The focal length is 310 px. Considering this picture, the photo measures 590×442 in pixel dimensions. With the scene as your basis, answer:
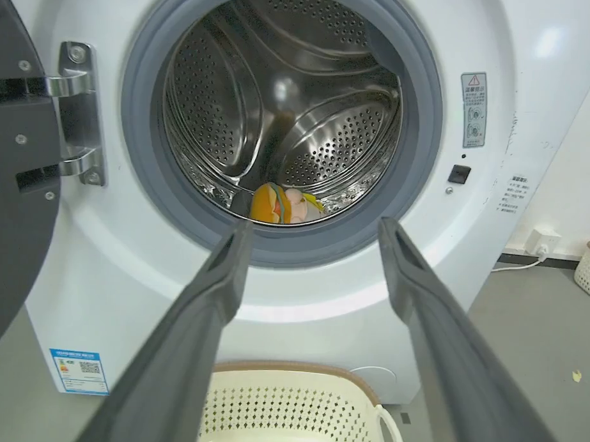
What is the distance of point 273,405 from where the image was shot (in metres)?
0.517

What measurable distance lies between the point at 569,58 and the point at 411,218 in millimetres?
234

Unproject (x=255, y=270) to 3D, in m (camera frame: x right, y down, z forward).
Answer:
(-0.053, 0.066, 0.427)

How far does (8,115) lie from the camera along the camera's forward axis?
24.9 centimetres

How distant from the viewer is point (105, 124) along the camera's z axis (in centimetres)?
33.0

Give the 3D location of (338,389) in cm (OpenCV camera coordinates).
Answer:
(6.8, 26.6, 49.4)

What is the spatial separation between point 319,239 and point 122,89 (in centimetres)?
28.0

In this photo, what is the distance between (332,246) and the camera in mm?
409

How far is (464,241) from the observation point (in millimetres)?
386

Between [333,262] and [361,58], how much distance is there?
44.1 cm

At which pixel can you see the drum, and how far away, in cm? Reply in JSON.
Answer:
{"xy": [222, 104], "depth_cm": 68.5}

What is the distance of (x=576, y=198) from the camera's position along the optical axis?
98.7 centimetres

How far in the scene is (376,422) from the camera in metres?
0.438

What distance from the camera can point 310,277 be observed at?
0.436m

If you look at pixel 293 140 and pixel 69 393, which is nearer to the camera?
pixel 69 393

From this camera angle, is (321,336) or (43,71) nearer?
(43,71)

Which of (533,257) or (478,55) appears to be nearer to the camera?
(478,55)

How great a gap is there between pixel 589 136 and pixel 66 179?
1.295m
